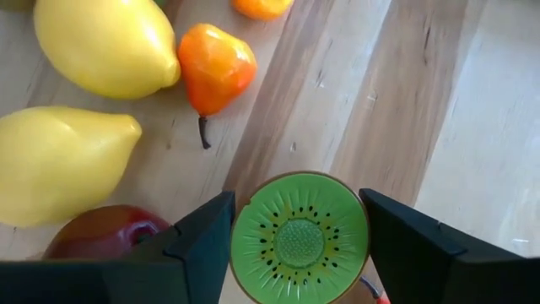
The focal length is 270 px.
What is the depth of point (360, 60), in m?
0.129
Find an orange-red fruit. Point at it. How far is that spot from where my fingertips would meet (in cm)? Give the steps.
Where the fingertips would meet: at (301, 198), depth ≈ 10.9 cm
Orange-red fruit: at (215, 68), depth ≈ 10.1 cm
Forward = object depth - fingertip depth = 10.1 - 10.9 = -0.8 cm
Right of the fingertips ≈ -3.3 cm
Down from the fingertips ≈ -4.9 cm
Distance = √(forward² + right² + down²) = √((-0.8)² + (-3.3)² + (-4.9)²) = 6.0 cm
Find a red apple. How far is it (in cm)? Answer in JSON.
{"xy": [101, 232], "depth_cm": 8.9}
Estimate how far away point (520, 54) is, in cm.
13.2
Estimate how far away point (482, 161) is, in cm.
13.0
